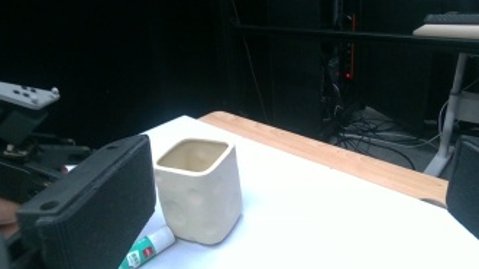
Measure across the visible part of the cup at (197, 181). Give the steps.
Physical size ≈ 12.9 cm
Edges: (192, 140), (205, 243)
Size in pixels = √((205 - 192)² + (243 - 140)²) = 104 px
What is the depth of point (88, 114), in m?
1.29
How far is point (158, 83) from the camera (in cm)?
150.3
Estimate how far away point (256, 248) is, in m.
0.38
